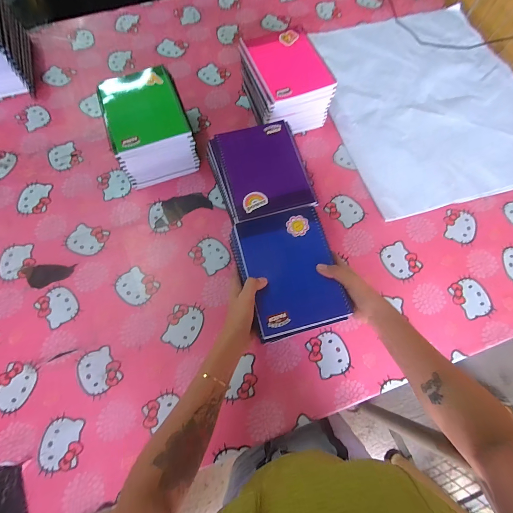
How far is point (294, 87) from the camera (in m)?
0.612
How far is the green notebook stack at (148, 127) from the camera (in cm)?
62.4
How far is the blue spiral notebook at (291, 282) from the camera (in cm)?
46.8
